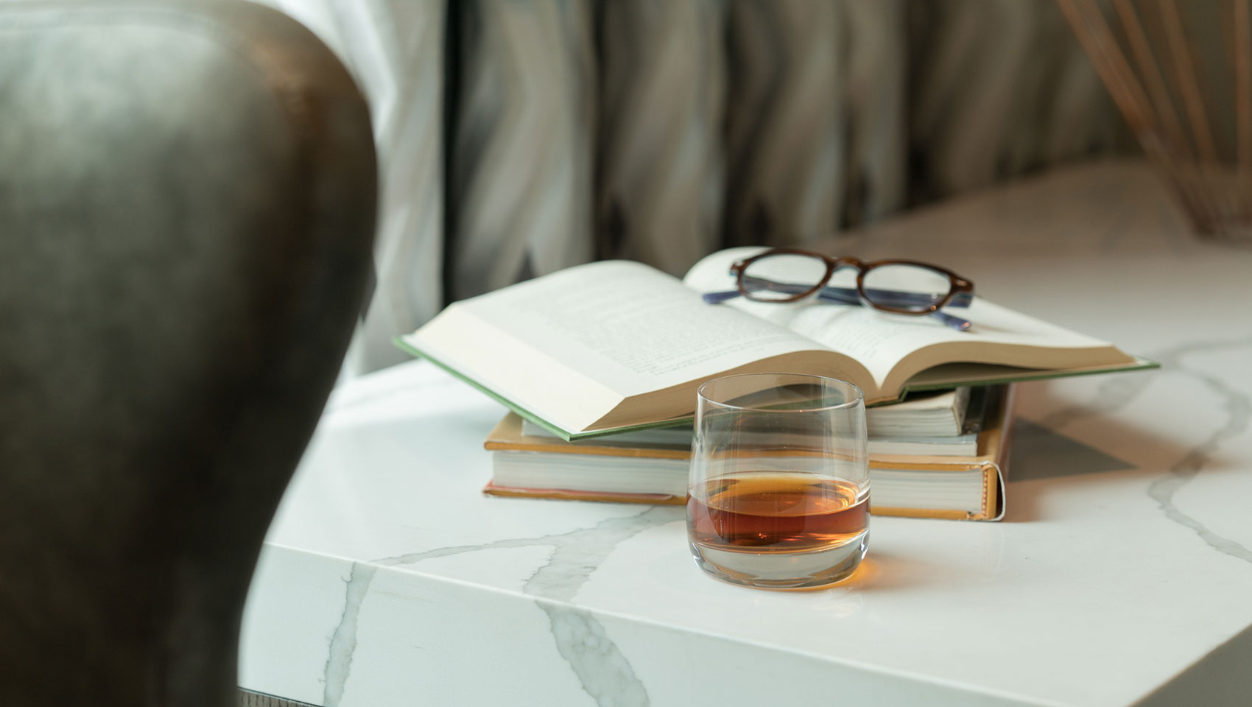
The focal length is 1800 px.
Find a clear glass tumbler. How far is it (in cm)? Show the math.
Position in the image: (778, 481)
Edges: (778, 373), (778, 588)
Span in pixels = 588 − 373 = 215 px
Actual span ≈ 8.1 cm
Depth = focal length × actual span ÷ span in pixels = 1800 × 8.1 ÷ 215 = 67.8 cm
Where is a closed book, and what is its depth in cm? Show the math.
Position in the image: (672, 472)
Edges: (495, 468), (1005, 472)
Span in pixels = √((1005 − 495)² + (472 − 468)²) = 510 px
Actual span ≈ 21.8 cm
Depth = focal length × actual span ÷ span in pixels = 1800 × 21.8 ÷ 510 = 76.9 cm
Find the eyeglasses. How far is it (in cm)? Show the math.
Position in the image: (849, 283)
Edges: (704, 295), (972, 293)
Span in pixels = √((972 − 704)² + (295 − 293)²) = 268 px
Actual span ≈ 12.9 cm
Depth = focal length × actual span ÷ span in pixels = 1800 × 12.9 ÷ 268 = 86.6 cm
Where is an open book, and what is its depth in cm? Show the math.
Position in the image: (691, 342)
Edges: (397, 342), (1148, 367)
Span in pixels = √((1148 − 397)² + (367 − 342)²) = 751 px
Actual span ≈ 32.9 cm
Depth = focal length × actual span ÷ span in pixels = 1800 × 32.9 ÷ 751 = 78.9 cm
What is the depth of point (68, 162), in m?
0.54
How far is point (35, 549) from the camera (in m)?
0.55
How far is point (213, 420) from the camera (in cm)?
52.4
